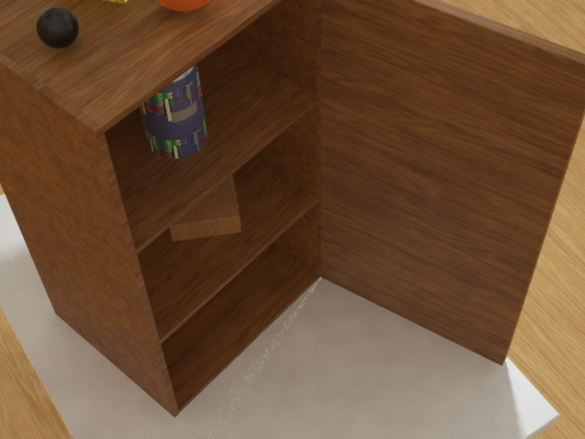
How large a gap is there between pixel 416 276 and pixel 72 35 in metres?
0.584

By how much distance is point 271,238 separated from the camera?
3.947 feet

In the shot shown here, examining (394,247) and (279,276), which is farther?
(279,276)

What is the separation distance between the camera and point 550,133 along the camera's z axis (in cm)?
94.0

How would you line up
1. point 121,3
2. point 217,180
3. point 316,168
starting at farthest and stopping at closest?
point 316,168 > point 217,180 > point 121,3

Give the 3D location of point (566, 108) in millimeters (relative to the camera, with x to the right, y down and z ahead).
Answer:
(261, -106, 906)

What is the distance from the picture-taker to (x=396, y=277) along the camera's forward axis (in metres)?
1.283

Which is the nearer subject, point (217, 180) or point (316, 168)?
point (217, 180)

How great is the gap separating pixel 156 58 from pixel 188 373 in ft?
1.818

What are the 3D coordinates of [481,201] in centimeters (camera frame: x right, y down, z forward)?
(21.3, -2.0, 107.3)

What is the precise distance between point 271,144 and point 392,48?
0.302 metres

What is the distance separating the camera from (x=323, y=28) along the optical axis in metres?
1.011

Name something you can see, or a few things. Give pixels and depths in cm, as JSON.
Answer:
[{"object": "ball", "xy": [57, 27], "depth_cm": 85.5}]

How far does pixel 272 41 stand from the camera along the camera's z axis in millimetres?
1084

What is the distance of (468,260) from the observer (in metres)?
1.166

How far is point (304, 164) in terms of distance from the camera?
3.965ft

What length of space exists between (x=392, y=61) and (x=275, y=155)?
29.9 cm

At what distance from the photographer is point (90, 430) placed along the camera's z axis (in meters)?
1.261
